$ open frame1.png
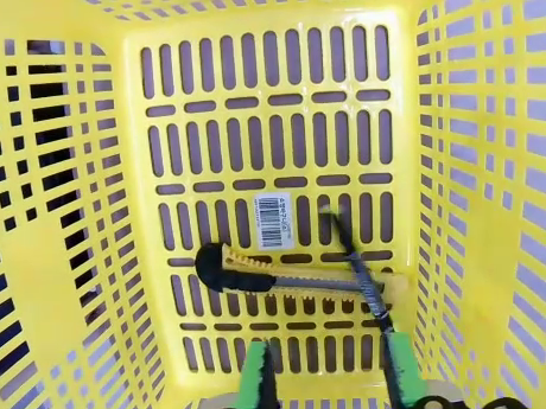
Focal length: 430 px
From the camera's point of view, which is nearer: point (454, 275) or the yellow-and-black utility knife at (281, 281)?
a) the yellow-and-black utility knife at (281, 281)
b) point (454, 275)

b

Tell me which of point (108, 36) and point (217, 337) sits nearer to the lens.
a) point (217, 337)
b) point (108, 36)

b

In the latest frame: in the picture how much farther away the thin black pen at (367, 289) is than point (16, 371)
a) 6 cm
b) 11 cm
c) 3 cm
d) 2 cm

b

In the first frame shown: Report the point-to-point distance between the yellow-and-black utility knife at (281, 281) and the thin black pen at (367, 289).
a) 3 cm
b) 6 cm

b

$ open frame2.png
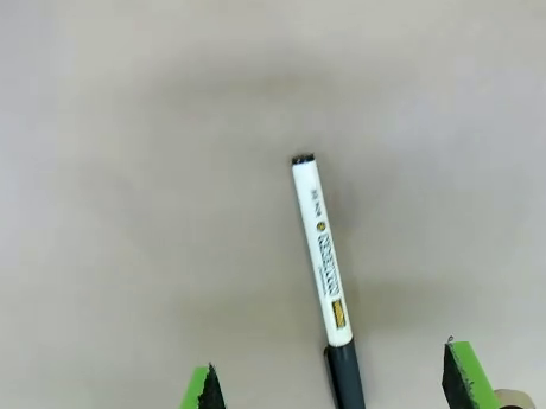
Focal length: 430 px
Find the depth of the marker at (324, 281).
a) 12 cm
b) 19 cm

b

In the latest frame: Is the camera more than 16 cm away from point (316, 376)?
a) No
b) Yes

b

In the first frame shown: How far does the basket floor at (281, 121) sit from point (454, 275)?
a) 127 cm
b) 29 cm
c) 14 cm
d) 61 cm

c

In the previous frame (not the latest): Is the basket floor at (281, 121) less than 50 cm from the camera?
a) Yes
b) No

a

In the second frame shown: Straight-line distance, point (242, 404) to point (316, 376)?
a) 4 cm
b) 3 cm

a

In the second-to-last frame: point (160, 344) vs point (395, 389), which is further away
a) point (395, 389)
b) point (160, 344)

b

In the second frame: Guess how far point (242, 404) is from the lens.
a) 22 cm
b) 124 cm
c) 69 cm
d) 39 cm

a

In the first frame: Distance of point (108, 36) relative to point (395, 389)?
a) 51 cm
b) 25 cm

b

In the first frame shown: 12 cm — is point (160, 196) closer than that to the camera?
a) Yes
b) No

b

